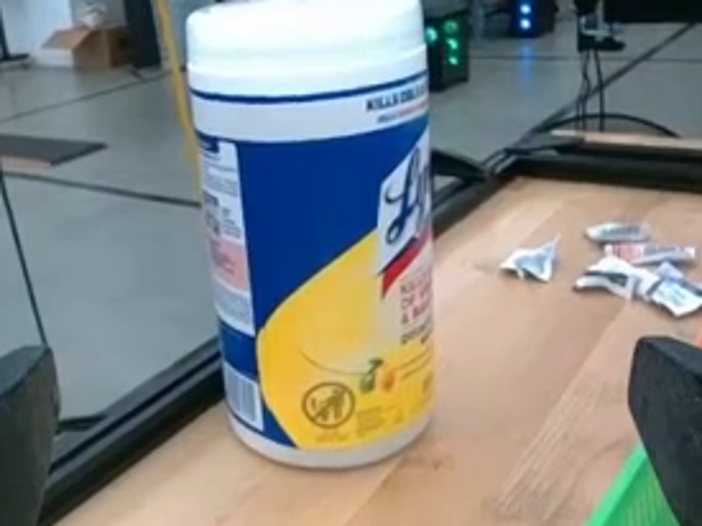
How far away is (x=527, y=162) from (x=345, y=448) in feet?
1.548

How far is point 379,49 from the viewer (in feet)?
1.032

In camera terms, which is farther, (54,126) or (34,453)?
(54,126)

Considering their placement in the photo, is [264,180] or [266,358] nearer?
[264,180]

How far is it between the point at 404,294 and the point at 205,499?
129 mm

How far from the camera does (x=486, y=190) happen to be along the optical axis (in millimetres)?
740

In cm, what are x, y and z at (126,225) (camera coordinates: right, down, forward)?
(-81.6, -13.4, 292.3)

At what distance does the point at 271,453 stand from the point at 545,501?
0.120 meters

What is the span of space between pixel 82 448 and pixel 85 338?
6.100 ft

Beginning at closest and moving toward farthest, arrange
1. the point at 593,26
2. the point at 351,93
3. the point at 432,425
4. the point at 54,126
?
1. the point at 351,93
2. the point at 432,425
3. the point at 593,26
4. the point at 54,126

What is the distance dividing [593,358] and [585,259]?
0.141m

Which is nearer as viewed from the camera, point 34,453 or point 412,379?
point 34,453

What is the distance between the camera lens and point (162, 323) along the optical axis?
2214 millimetres

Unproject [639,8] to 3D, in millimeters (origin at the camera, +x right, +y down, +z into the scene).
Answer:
(407, -363, 1208)

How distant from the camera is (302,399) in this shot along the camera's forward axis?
14.42 inches

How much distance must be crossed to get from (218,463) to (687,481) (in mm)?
323

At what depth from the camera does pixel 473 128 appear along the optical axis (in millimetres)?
3551

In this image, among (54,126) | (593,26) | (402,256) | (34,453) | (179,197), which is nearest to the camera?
(34,453)

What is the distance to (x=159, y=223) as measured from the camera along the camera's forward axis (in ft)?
9.626

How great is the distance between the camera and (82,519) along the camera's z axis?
0.363 m

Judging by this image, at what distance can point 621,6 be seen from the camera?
3.989ft

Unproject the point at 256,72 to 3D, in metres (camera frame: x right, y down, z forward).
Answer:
(-0.036, -0.072, 0.308)

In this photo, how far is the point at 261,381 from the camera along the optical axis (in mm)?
368
